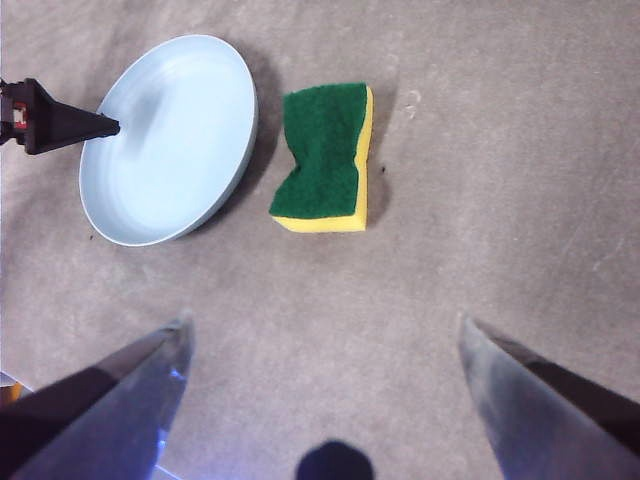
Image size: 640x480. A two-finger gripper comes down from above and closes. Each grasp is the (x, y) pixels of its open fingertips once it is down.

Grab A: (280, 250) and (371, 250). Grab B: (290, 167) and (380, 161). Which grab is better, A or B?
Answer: B

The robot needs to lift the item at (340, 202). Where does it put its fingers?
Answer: [[287, 169], [384, 162]]

